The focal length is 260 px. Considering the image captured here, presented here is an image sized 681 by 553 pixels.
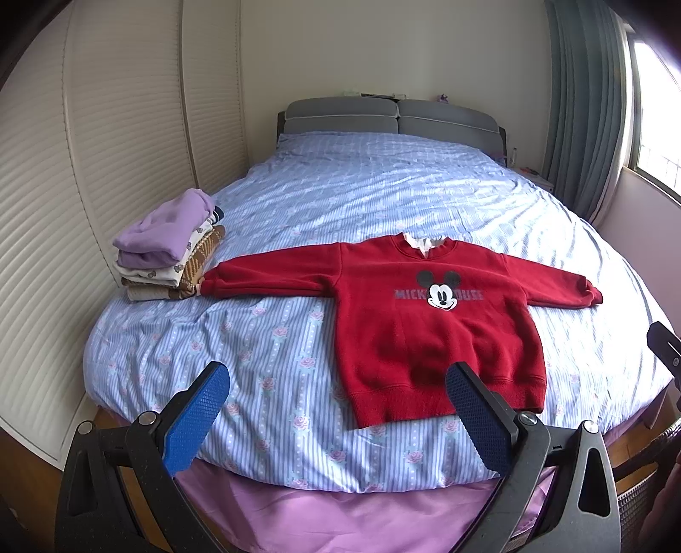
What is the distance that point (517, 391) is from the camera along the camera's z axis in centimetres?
29.9

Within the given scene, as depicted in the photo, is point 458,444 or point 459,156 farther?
point 459,156

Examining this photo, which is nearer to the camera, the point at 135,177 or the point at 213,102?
the point at 135,177

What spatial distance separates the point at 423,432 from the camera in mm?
299

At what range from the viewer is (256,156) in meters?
2.227

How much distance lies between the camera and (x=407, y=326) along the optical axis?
389 millimetres

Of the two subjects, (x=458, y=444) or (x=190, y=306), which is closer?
(x=458, y=444)

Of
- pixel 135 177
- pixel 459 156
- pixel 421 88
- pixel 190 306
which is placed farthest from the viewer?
pixel 421 88

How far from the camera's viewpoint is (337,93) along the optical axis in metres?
1.801

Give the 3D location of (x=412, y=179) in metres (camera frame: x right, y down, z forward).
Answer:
(0.295, -0.431, 0.937)

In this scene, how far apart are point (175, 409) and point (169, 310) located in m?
0.474

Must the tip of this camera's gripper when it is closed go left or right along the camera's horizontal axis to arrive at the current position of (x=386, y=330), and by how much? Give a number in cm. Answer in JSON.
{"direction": "right", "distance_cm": 7.4}

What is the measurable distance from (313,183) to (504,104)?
86.02 inches

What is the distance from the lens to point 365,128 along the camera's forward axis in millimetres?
1695

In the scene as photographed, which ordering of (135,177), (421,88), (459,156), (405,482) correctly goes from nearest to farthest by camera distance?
(405,482)
(135,177)
(459,156)
(421,88)

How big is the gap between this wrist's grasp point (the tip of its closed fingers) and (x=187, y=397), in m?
0.075

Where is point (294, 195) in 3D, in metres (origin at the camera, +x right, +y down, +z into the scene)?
(-0.140, -0.308, 0.818)

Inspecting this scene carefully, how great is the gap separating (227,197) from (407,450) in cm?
95.6

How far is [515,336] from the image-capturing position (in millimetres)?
367

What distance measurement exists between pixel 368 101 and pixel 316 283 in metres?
1.929

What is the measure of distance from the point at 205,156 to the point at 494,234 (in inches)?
73.45

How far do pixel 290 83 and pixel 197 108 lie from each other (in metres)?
0.913

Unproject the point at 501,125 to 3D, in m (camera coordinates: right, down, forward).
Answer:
(1.519, -1.517, 1.713)

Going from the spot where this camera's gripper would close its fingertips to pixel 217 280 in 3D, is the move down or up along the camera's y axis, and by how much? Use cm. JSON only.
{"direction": "up", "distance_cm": 5.1}

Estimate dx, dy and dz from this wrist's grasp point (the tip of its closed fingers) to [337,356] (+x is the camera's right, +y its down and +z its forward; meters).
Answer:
(0.000, 0.060, 0.231)

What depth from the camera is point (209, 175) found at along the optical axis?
5.422ft

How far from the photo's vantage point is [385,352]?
36.7 centimetres
